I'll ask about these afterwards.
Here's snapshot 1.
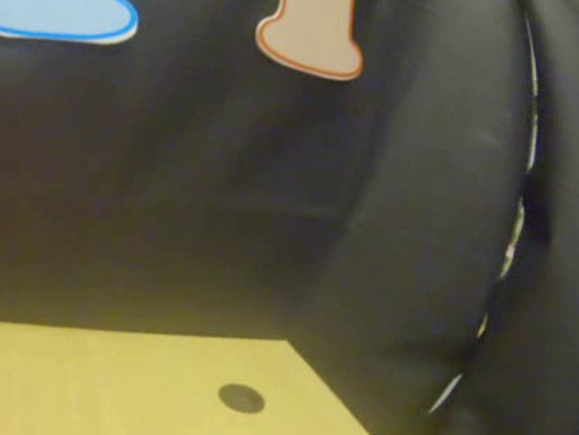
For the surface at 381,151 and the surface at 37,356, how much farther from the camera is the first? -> 22 cm
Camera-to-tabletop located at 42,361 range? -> 38 cm
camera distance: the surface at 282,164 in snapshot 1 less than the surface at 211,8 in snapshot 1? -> no
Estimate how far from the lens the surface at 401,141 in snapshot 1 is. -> 60 cm
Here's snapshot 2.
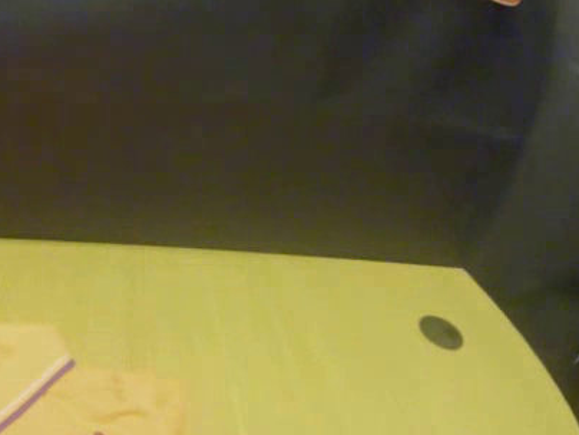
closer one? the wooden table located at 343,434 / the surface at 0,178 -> the wooden table located at 343,434
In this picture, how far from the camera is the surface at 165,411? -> 26 cm
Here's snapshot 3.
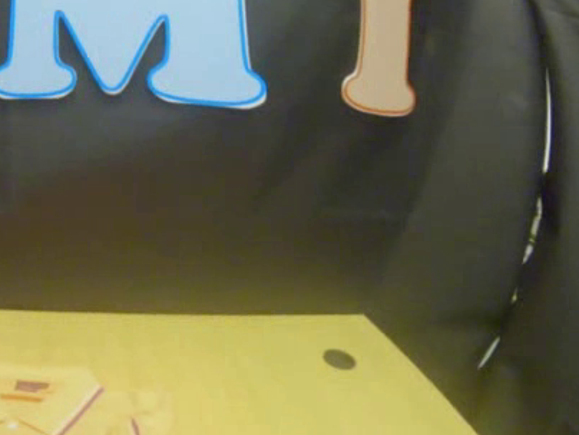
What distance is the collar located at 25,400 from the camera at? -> 38 cm
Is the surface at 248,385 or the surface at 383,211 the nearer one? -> the surface at 248,385
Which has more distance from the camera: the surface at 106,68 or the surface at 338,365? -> the surface at 338,365
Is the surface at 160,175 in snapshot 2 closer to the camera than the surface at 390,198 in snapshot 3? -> yes
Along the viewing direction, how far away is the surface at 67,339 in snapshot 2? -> 30 cm
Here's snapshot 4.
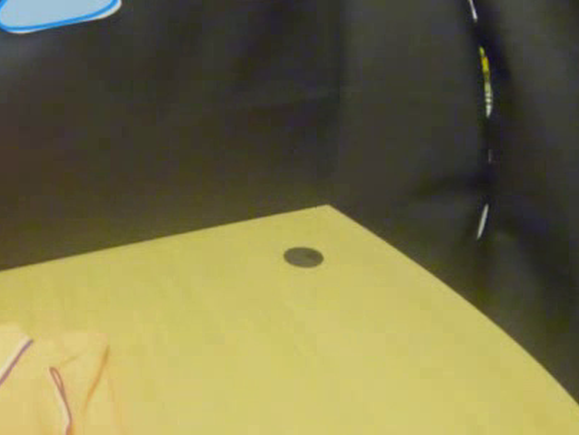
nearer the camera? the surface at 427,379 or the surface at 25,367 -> the surface at 25,367
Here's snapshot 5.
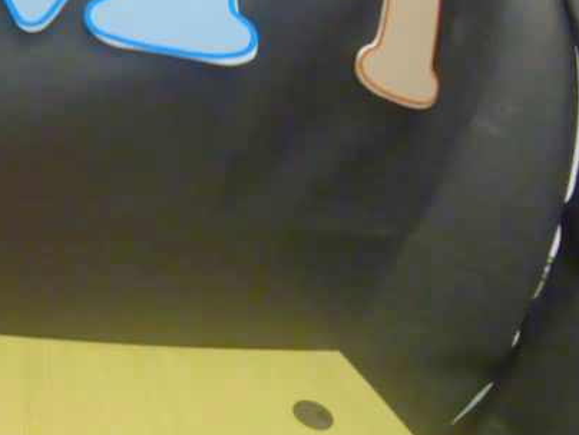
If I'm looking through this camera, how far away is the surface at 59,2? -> 32 cm
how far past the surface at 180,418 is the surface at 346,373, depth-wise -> 21 cm
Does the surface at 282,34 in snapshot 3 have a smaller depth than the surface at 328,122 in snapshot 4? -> yes
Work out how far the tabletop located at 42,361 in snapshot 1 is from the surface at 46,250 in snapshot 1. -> 14 cm
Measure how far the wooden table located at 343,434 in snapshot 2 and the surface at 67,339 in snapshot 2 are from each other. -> 22 cm
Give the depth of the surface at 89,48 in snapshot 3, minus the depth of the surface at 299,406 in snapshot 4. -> 13 cm
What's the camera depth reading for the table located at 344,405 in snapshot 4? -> 38 cm
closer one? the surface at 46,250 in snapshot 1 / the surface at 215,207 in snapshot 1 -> the surface at 46,250 in snapshot 1
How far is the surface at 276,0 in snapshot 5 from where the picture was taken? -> 42 cm
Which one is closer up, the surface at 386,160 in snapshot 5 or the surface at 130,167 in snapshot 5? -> the surface at 130,167 in snapshot 5
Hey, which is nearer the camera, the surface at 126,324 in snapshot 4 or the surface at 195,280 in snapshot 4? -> the surface at 126,324 in snapshot 4
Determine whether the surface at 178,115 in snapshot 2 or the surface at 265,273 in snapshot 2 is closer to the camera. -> the surface at 178,115 in snapshot 2
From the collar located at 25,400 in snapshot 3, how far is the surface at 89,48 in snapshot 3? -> 48 cm
